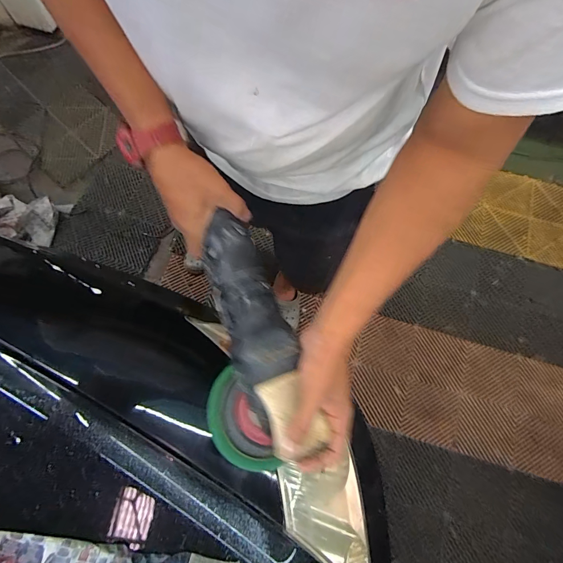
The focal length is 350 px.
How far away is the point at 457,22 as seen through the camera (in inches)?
8.50

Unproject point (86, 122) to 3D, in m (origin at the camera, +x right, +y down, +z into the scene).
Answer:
(-0.903, -0.739, 1.610)

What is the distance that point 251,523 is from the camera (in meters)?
0.441

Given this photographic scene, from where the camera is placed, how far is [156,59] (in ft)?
1.055

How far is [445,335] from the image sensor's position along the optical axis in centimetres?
137.6

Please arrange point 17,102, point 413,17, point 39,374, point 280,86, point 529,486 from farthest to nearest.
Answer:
point 17,102 → point 529,486 → point 39,374 → point 280,86 → point 413,17

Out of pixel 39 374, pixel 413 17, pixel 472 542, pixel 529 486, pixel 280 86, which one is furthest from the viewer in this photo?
pixel 529 486

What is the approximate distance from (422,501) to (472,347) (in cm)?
58.8

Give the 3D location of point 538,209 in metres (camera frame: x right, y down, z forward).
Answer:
(1.117, -0.311, 1.509)

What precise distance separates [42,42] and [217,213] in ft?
6.668

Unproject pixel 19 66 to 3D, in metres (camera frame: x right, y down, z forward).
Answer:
(-1.290, -1.055, 1.705)

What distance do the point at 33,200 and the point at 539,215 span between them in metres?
2.130

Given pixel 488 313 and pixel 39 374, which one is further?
pixel 488 313

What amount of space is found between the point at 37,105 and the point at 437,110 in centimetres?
199.6

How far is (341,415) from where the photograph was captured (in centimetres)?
39.5

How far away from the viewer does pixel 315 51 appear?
0.248 m

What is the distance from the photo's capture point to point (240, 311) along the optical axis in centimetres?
41.7

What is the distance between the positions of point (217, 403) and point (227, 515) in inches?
5.21

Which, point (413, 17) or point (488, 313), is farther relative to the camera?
point (488, 313)

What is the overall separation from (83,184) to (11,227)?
0.330 metres

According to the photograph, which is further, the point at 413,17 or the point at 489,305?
the point at 489,305

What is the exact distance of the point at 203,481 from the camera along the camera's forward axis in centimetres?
43.8

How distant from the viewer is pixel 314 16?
0.729 feet
